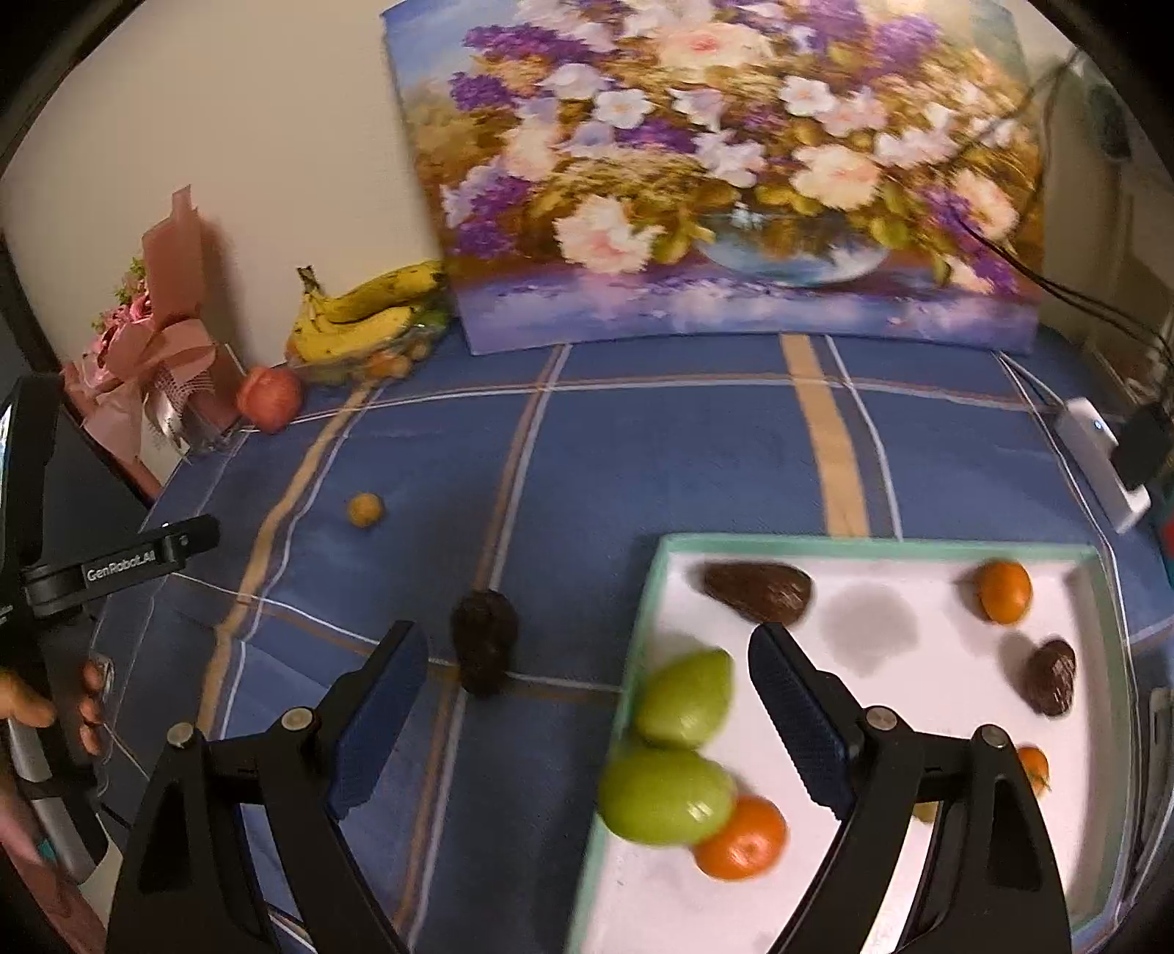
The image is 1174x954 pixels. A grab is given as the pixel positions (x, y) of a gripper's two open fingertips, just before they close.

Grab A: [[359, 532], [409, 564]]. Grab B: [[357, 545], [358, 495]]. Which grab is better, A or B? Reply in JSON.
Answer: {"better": "B", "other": "misses"}

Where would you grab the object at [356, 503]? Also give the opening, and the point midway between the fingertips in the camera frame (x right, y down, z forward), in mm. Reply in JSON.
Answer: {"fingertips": [[346, 536], [390, 493]], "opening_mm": 47, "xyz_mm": [-161, 8, 308]}

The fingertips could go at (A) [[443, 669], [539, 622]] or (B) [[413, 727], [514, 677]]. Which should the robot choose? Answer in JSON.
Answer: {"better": "A", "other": "slips"}

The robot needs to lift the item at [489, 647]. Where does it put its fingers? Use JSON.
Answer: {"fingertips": [[446, 647], [533, 646]]}

